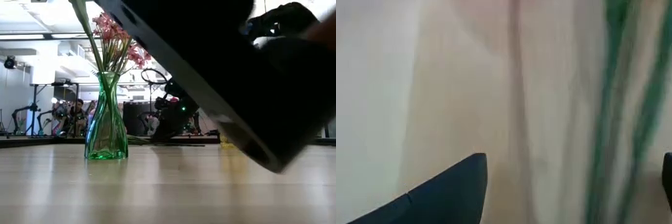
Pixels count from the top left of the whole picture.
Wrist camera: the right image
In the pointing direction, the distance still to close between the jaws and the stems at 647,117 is 15 mm.
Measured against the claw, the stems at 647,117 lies right.
